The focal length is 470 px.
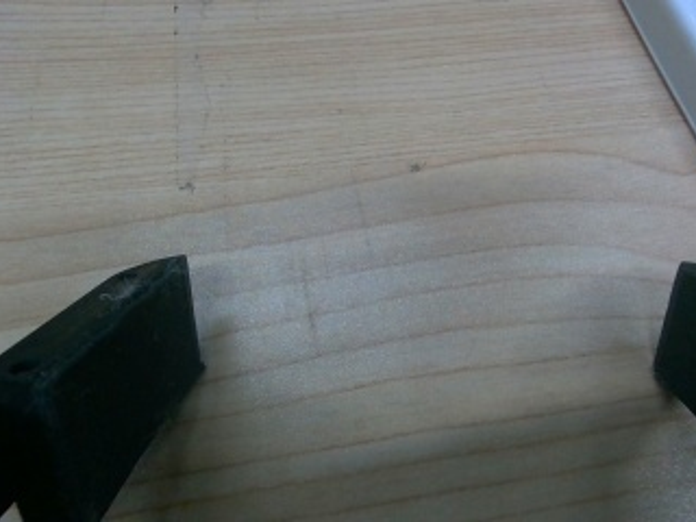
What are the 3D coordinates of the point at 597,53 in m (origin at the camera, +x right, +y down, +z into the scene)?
(0.070, -0.059, 0.127)

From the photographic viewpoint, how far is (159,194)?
0.12 metres

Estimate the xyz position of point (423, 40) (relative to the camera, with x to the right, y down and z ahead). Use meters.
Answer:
(0.022, -0.063, 0.133)

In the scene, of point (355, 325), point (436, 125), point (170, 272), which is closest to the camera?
point (170, 272)

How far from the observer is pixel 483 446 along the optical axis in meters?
0.09

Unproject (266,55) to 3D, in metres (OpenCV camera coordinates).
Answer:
(-0.022, -0.057, 0.133)

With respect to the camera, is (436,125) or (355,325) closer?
(355,325)

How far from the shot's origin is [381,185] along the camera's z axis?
4.44 inches

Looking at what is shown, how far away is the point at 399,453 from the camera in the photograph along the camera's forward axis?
0.289ft

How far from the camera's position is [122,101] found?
0.423 feet

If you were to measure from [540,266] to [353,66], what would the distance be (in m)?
0.07

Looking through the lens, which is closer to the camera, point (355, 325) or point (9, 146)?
point (355, 325)

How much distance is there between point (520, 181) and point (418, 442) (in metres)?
0.07

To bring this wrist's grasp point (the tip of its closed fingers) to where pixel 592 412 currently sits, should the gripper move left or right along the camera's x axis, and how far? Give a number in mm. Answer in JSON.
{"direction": "right", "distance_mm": 30}

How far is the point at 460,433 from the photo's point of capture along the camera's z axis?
8.9 centimetres

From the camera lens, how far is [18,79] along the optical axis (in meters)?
0.13

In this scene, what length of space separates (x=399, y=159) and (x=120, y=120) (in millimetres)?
73

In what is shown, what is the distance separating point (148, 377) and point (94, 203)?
2.38 inches

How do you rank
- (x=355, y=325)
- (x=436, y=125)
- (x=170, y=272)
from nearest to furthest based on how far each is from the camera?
(x=170, y=272) → (x=355, y=325) → (x=436, y=125)

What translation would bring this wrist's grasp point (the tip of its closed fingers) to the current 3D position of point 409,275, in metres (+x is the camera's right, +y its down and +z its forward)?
(-0.004, -0.004, -0.010)

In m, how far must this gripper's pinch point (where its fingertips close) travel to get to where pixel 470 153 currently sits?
0.04

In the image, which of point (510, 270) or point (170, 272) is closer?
point (170, 272)

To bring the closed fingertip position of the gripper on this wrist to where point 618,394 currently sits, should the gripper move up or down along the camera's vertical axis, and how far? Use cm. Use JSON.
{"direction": "down", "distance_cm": 1.9}

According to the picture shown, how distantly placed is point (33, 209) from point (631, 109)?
151 mm

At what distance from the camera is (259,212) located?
112 millimetres

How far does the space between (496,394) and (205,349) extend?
0.06m

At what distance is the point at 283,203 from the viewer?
0.369 feet
